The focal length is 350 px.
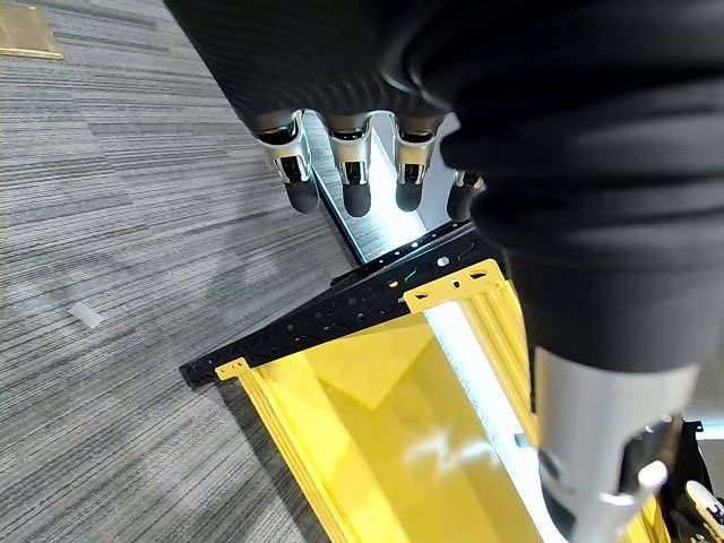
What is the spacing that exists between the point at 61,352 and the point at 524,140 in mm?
691

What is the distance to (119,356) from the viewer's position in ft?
1.923

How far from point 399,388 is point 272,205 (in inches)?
23.62

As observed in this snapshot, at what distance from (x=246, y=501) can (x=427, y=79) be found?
762 mm

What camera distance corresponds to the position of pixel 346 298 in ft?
1.229

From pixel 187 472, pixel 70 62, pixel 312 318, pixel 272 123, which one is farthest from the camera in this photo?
pixel 70 62

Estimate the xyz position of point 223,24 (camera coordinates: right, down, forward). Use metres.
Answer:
(-0.028, -0.051, 0.068)

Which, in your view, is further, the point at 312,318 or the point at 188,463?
the point at 188,463

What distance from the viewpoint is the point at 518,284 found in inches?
2.61

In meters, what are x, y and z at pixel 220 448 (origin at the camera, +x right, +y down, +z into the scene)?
(-0.274, 0.286, 0.652)

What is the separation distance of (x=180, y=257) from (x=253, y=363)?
0.363m

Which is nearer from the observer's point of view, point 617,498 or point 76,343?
point 617,498

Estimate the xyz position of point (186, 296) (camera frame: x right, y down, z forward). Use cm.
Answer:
(-36.4, 0.9, 70.6)

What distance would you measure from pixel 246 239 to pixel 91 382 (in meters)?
0.438

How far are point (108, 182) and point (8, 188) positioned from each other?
0.147 meters

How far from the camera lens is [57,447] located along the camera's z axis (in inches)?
19.35

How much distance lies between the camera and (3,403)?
0.465 metres

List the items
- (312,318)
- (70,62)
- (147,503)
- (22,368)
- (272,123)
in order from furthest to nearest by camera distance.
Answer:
(70,62) > (147,503) > (22,368) > (312,318) > (272,123)

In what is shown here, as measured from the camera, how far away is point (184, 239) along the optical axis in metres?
0.748

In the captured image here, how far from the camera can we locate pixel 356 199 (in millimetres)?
190

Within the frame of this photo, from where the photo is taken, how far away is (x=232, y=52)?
2.91 inches

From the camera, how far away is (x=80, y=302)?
0.574 metres

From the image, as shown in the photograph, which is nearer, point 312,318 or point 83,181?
point 312,318
